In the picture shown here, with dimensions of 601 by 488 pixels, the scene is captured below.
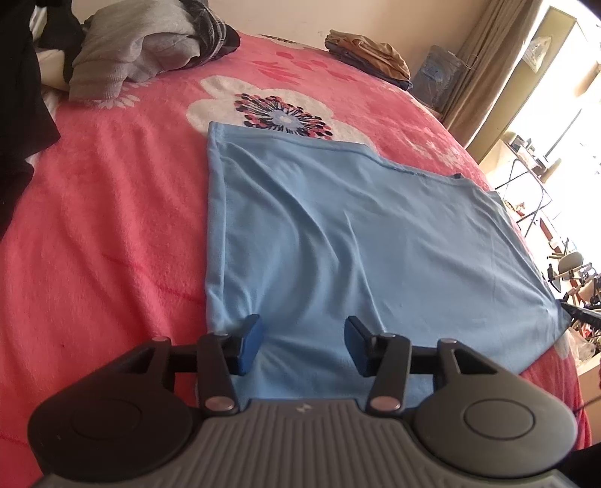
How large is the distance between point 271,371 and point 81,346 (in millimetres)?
107

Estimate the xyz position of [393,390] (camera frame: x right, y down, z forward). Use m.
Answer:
(0.024, 0.035, 0.065)

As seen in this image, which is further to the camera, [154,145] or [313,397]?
[154,145]

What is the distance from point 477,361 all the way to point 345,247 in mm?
151

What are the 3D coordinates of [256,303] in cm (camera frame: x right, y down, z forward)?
(-2.6, 2.7, 16.1)

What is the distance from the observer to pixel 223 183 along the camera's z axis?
0.669ft

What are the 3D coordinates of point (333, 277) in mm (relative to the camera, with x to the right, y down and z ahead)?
(22, 14, 195)

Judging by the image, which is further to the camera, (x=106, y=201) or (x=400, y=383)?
(x=106, y=201)

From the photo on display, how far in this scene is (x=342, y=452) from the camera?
0.04m

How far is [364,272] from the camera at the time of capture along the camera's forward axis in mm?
209

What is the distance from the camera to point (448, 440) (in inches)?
1.70

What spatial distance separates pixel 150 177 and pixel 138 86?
0.655 ft

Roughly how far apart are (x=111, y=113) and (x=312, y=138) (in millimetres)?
227

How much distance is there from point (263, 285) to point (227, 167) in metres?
0.11

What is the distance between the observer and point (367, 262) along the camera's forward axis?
216 mm

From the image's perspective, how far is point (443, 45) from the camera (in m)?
1.25

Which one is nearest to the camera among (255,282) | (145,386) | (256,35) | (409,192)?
(145,386)

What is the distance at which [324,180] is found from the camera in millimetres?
255

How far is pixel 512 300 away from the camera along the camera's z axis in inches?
10.19

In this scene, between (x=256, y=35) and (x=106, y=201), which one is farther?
(x=256, y=35)

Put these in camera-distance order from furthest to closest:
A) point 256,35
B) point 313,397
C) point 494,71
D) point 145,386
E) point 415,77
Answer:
point 415,77 → point 494,71 → point 256,35 → point 313,397 → point 145,386

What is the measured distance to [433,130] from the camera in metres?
0.51

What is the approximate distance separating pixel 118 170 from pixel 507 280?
421 millimetres
